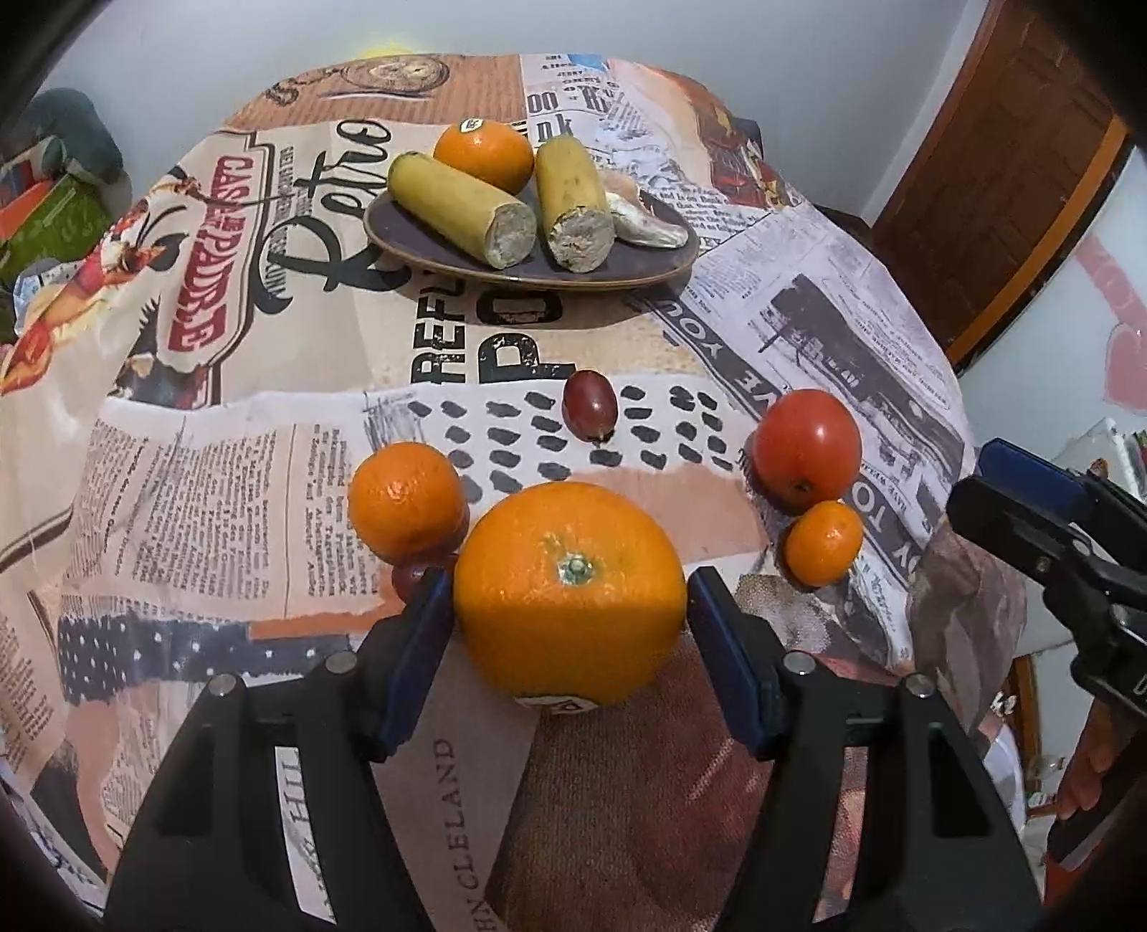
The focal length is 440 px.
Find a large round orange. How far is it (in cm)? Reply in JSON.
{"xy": [567, 581], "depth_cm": 9.6}
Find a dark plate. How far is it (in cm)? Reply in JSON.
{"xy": [631, 267], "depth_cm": 21.8}
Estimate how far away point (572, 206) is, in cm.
18.7
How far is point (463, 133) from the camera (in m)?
0.206
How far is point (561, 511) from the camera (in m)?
0.107
